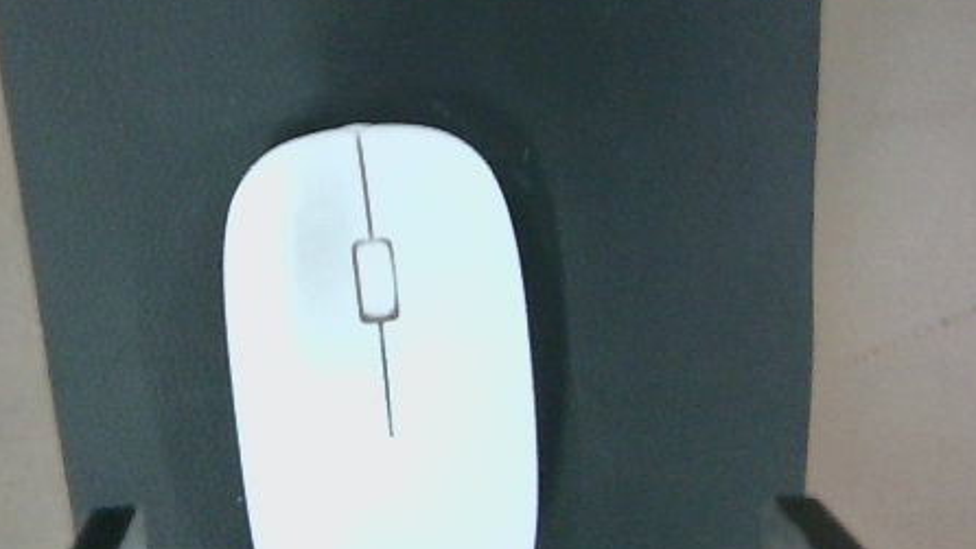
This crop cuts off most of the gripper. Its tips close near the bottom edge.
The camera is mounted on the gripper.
To center on the mouse, the arm must translate left.
The distance from the camera to the mouse is 19.3 centimeters.
In the wrist camera image, the vertical offset of the mouse from the gripper's pointing line is 1.6 centimeters up.
